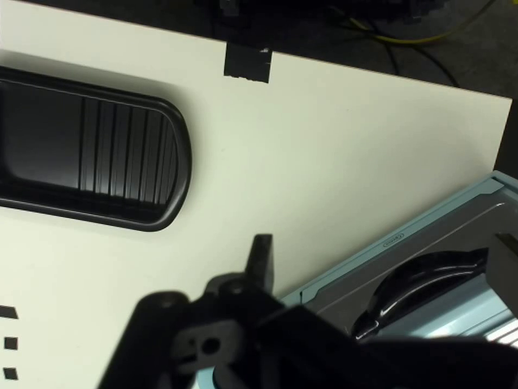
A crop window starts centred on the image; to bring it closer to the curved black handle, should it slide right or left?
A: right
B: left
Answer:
A
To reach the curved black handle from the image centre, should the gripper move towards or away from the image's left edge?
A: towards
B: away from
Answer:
B
